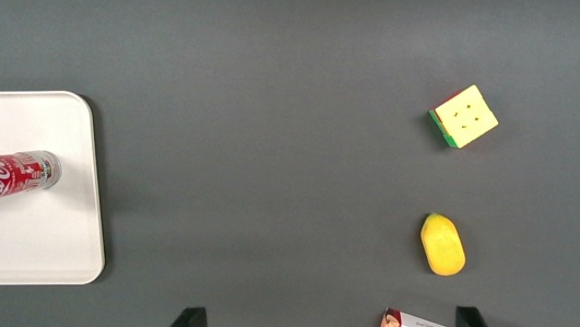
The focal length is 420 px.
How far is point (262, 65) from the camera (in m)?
0.558
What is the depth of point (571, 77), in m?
0.556
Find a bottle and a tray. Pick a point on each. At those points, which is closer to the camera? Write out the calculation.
Bottle: pixel (26, 173), depth: about 51.9 cm
Tray: pixel (66, 235), depth: about 58.6 cm
Depths: 51.9 < 58.6
Closer to the camera: bottle
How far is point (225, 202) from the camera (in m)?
0.580
